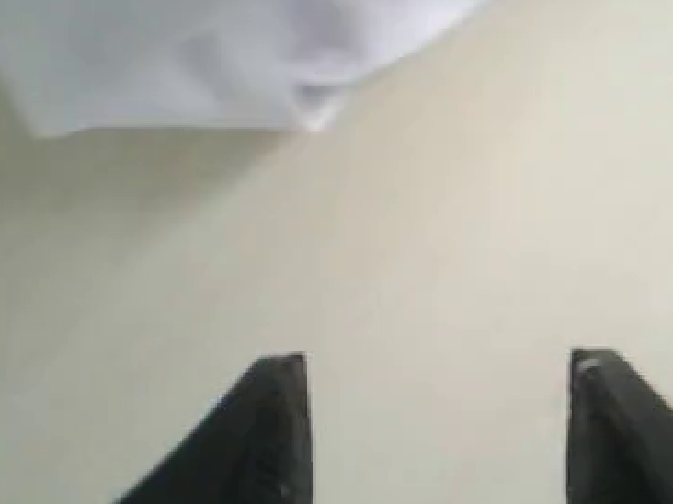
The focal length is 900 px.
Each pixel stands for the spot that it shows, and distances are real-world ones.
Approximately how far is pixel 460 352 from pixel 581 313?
0.114ft

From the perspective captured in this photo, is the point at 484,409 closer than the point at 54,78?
No

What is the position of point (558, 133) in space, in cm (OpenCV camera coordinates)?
(5.1, -2.7, 20.4)

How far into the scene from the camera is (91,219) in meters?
0.173

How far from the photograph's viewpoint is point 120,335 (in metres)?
0.183

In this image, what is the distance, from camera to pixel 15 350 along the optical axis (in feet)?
0.580

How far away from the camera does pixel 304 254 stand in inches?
7.58

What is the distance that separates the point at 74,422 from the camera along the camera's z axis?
18.6 centimetres

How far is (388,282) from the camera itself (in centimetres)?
20.3

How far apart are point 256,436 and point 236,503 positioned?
11 millimetres

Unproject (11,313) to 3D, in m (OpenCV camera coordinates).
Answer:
(-0.058, 0.011, 0.174)

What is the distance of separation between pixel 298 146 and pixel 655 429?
0.107 m

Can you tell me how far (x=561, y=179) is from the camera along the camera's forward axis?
0.209 metres

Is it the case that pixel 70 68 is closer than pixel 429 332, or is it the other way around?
pixel 70 68

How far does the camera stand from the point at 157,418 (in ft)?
0.631

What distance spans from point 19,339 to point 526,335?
0.378 feet

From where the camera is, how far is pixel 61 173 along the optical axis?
0.169 m

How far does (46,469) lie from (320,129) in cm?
8.5

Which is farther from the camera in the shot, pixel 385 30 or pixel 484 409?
pixel 484 409

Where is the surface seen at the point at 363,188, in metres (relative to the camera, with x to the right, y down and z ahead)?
(0.006, -0.013, 0.192)

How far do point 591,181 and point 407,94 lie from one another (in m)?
0.055
